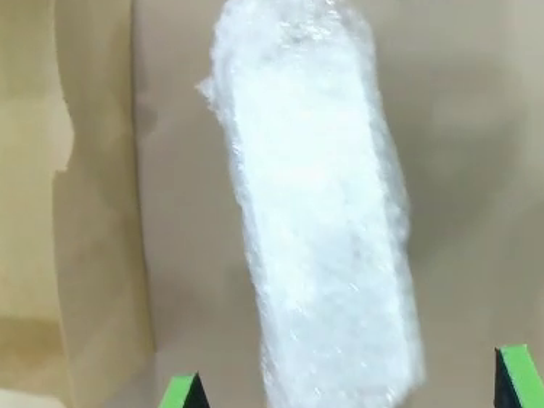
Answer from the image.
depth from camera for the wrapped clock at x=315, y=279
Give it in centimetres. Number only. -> 18.6
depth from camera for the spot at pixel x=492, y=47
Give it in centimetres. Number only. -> 23.6
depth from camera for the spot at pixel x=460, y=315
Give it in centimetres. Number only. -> 25.2
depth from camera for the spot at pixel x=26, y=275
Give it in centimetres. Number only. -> 30.2
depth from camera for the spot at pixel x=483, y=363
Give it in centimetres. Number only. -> 25.1
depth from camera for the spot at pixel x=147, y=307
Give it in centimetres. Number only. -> 28.4
